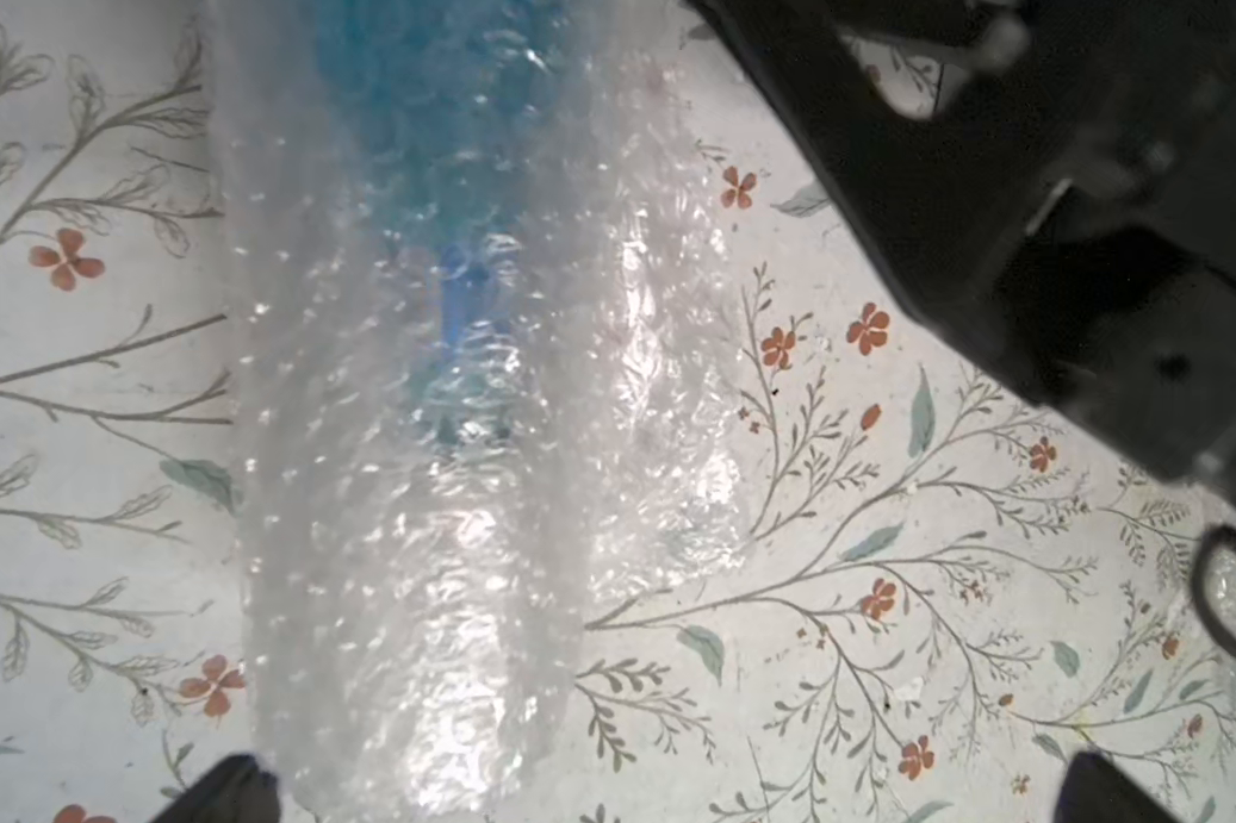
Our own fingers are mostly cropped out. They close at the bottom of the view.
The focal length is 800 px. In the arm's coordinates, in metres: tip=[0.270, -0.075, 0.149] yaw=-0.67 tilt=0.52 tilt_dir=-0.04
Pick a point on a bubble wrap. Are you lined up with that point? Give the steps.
Bubble wrap: pixel (486, 403)
Going straight down, the gripper lands at: (508, 553)
Error right in the image ≈ -0.002 m
Error up in the image ≈ 0.029 m
Image right, in the arm's axes = (cos(yaw), sin(yaw)) = (cos(-0.67), sin(-0.67)) = (0.784, -0.621)
Image up, in the arm's axes = (-sin(yaw), cos(yaw)) = (0.621, 0.784)
Move = error right · image right + error up · image up = -0.002 · (0.784, -0.621) + 0.029 · (0.621, 0.784) = (0.016, 0.024) m
Goal = tip + move = (0.270, -0.075) + (0.016, 0.024) = (0.286, -0.051) m
Length of the move = √(0.016² + 0.024²) = 0.029 m
Lined up (within 0.02 m)? 0.029 ≥ 0.02, so no
